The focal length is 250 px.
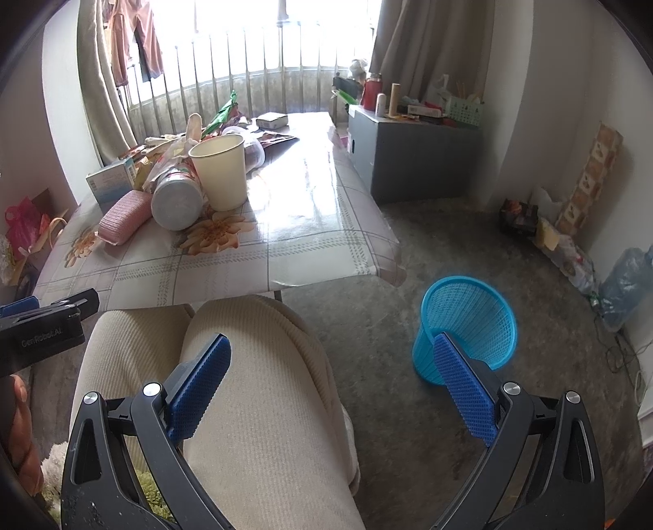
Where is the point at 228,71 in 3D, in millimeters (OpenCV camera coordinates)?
(-867, -1624, 1456)

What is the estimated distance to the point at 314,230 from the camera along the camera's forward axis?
26.2 cm

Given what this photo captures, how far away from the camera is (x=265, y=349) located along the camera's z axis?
0.207 metres

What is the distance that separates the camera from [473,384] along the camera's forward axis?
0.229 ft

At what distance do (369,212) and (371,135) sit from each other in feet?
2.565

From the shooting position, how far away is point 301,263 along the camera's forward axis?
9.10 inches

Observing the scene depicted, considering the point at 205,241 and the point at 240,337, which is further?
the point at 205,241

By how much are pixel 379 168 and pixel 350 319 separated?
64.1 cm

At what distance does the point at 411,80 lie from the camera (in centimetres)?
96.5

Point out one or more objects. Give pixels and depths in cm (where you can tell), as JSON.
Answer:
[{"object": "grey cabinet", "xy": [412, 159], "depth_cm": 98.2}, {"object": "blue mesh bin", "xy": [465, 326]}, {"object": "cup", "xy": [220, 175], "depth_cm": 25.3}]

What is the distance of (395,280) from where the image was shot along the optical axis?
25.1 centimetres

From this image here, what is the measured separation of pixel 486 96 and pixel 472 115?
0.649 feet

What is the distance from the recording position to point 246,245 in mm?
249

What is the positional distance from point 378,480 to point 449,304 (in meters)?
0.487

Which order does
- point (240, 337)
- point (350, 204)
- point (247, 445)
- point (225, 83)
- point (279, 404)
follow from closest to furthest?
point (247, 445), point (279, 404), point (240, 337), point (350, 204), point (225, 83)

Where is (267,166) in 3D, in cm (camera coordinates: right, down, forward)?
(-10.6, -16.4, 37.5)

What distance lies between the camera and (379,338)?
0.686 meters

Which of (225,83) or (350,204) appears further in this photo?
(225,83)
